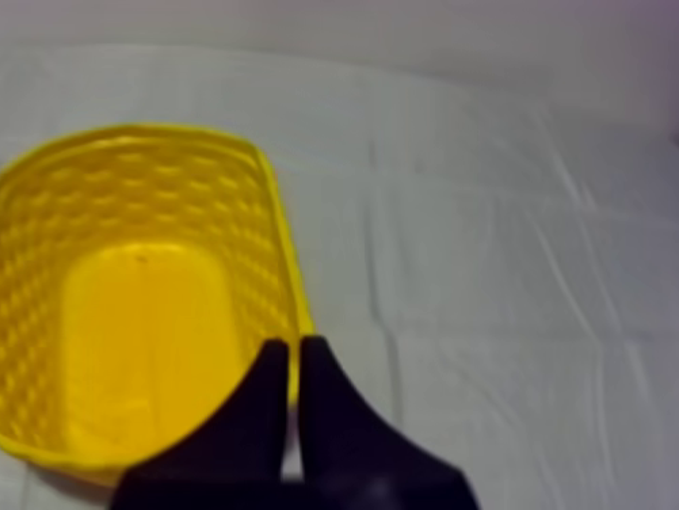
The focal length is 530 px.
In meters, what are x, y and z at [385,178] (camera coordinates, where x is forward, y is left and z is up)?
(0.501, -0.044, 0.073)

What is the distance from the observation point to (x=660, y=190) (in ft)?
2.004

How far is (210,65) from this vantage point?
0.572 metres

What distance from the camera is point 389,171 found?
0.508 metres

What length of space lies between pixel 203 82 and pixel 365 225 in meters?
0.257

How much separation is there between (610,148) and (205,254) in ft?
1.807

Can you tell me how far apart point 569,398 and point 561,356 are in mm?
39

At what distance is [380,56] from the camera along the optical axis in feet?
2.036

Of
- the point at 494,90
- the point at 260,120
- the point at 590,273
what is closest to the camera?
the point at 590,273

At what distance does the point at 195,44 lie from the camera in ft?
1.951

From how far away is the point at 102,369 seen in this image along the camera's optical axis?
12.75 inches

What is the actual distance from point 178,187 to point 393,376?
206 millimetres

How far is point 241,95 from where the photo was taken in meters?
0.543

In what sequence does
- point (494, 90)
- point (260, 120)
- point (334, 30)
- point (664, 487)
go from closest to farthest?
point (664, 487) < point (260, 120) < point (334, 30) < point (494, 90)

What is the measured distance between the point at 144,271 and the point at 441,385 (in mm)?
236

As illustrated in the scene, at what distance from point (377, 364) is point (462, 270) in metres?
0.125

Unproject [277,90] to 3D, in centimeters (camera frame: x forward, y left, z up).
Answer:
(55.9, 6.8, 18.2)

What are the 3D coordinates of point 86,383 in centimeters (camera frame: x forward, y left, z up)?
(31.5, 16.8, -8.6)

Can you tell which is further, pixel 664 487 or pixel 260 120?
pixel 260 120

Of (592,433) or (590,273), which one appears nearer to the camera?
(592,433)

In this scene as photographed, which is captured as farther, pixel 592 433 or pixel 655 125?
pixel 655 125

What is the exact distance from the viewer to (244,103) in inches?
21.05

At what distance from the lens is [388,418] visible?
0.347 metres
